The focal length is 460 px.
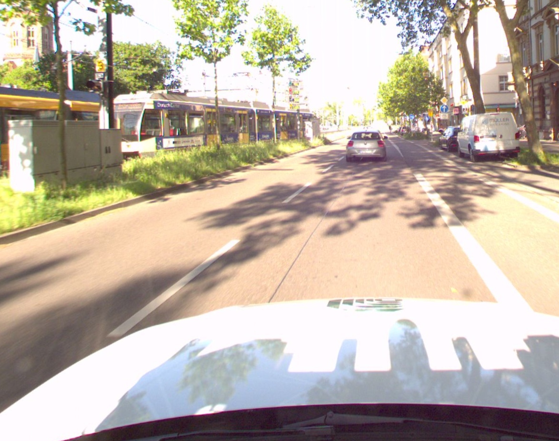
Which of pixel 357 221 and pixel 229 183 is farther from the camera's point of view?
pixel 229 183

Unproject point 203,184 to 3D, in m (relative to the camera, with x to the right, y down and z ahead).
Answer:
(-1.99, -1.03, 13.21)

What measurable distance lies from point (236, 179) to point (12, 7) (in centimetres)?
670

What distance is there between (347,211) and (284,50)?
1996 centimetres

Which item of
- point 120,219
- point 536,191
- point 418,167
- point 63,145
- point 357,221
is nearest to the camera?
point 357,221

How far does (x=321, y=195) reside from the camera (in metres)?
10.3

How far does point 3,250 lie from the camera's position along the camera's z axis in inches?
268

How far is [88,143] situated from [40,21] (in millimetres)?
3501

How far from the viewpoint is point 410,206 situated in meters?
8.49

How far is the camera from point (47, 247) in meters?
6.85

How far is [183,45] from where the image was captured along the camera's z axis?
63.8 ft

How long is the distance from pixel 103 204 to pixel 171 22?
11.1 metres

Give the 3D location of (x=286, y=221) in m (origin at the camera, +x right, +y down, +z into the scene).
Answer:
(0.16, -0.01, 7.64)

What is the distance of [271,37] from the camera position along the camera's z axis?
2547 cm

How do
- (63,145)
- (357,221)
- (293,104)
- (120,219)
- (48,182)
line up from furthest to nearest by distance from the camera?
(293,104), (63,145), (48,182), (120,219), (357,221)

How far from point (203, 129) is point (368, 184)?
15.9 m

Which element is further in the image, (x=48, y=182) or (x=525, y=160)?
(x=525, y=160)

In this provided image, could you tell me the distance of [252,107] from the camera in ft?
106

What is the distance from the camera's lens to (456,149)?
2368cm

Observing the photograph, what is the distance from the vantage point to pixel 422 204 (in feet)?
28.3

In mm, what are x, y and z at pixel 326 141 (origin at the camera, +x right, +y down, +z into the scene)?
(4366, -6956, 40961)

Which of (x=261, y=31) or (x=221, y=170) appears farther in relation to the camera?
(x=261, y=31)

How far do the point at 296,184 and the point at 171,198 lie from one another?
3218mm
